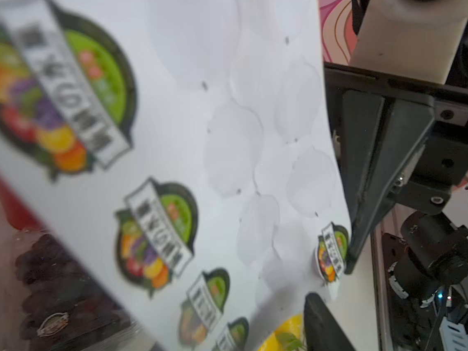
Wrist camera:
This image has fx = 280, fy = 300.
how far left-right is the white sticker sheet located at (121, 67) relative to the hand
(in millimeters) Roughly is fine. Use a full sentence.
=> Measured left/right from the fingertips, the white sticker sheet located at (121, 67) sits 22 millimetres to the left.
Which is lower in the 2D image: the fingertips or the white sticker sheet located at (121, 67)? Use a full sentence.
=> The fingertips are lower in the 2D image.
